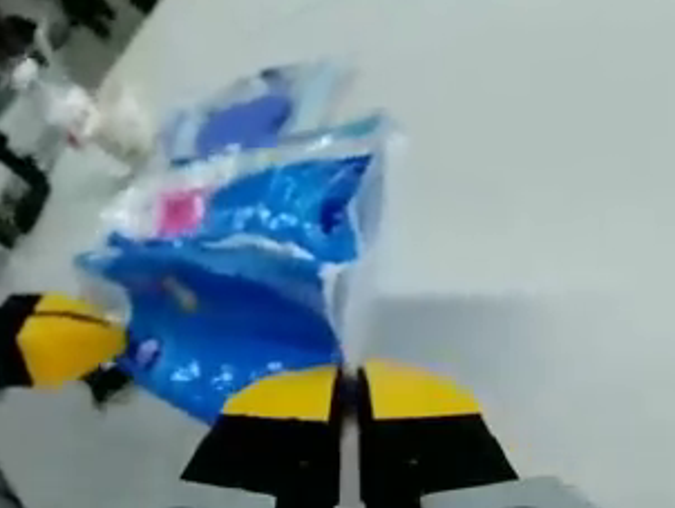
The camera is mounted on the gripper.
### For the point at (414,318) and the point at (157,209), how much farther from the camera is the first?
about 3.4 cm

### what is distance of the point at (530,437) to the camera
about 16.6 cm

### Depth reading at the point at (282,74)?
about 38.0 cm

